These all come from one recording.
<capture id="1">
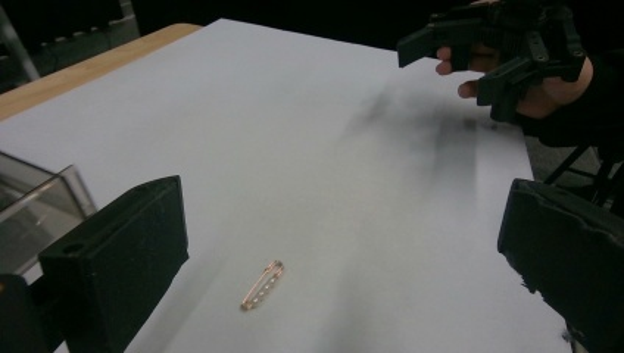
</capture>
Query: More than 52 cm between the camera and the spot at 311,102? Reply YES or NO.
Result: NO
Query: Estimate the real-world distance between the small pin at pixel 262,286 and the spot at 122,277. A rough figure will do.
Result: 15 cm
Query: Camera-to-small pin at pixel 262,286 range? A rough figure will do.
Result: 21 cm
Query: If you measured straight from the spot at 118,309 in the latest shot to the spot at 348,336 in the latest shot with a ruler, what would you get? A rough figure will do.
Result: 15 cm
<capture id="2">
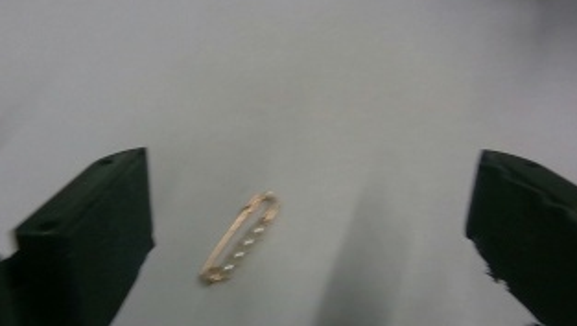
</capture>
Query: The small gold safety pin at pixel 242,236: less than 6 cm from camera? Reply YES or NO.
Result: NO
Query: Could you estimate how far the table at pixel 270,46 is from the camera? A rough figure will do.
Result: 21 cm
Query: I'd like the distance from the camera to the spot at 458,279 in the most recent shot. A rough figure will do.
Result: 15 cm
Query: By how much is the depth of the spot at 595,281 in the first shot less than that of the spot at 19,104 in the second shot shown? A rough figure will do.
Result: 11 cm
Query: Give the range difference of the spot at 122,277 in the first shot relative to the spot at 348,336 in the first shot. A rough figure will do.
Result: -12 cm
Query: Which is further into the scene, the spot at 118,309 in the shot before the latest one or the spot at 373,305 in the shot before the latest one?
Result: the spot at 373,305 in the shot before the latest one
